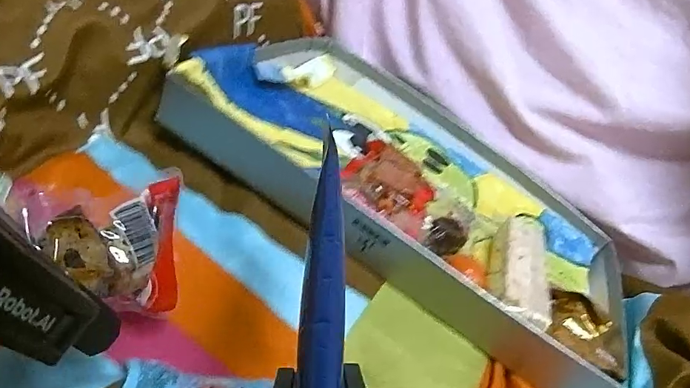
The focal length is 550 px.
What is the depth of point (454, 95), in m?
0.523
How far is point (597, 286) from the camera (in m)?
0.438
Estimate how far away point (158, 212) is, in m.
0.204
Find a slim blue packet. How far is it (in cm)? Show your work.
Pixel: (323, 281)
Opposite edges: (299, 330), (344, 332)
Span in pixels = √((344 − 299)² + (332 − 330)²) = 45 px
Actual span ≈ 1.1 cm
Depth = focal length × actual span / span in pixels = 550 × 1.1 / 45 = 13.4 cm
